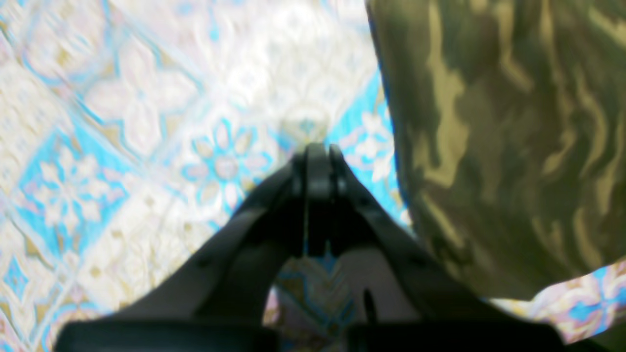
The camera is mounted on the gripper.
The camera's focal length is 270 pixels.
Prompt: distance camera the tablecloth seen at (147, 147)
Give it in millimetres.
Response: 197mm

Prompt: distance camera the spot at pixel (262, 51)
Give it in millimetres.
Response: 197mm

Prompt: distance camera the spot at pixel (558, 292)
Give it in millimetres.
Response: 172mm

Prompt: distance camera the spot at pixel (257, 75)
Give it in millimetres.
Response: 196mm

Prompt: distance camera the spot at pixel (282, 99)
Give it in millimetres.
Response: 194mm

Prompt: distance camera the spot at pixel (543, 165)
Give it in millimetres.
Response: 174mm

